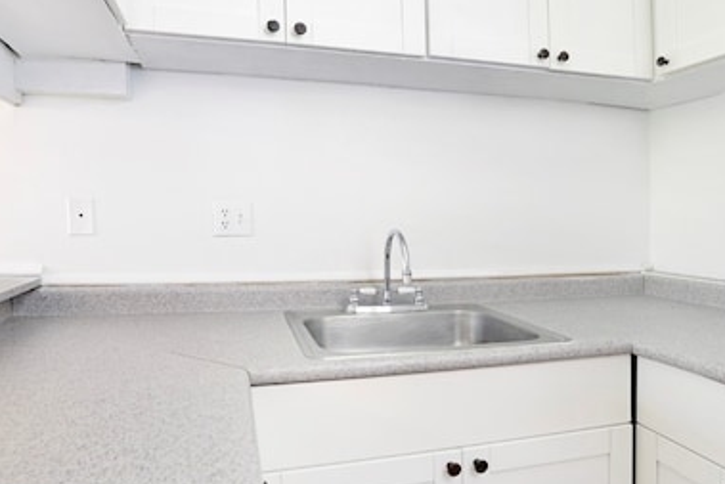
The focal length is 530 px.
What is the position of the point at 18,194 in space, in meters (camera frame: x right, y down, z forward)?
(-0.93, -0.14, 1.50)

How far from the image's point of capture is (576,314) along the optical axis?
1533mm

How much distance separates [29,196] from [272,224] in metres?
0.65

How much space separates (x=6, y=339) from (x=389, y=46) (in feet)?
3.69

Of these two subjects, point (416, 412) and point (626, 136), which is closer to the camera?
point (416, 412)

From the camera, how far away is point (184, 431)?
0.77 metres

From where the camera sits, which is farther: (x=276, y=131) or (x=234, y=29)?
(x=276, y=131)

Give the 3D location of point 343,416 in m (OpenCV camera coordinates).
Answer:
(-0.03, 0.35, 1.13)

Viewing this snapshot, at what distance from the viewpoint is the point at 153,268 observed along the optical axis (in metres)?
1.58

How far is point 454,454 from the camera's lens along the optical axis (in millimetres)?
1194

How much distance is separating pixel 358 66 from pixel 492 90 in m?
0.50

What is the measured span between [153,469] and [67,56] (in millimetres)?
1191

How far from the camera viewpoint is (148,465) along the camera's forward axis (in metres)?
0.66

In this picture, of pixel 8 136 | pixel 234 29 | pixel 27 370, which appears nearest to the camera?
pixel 27 370

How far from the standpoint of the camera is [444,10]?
1357 mm

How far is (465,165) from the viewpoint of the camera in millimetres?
1751

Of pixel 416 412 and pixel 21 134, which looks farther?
pixel 21 134

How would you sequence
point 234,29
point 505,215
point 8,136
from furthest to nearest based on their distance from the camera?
1. point 505,215
2. point 8,136
3. point 234,29

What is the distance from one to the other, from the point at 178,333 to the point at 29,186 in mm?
622

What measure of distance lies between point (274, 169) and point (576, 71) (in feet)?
3.11

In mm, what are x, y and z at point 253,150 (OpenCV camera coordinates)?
(-325, -283, 1608)

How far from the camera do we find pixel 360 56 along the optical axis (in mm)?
1360

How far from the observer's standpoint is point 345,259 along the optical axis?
1.68 m
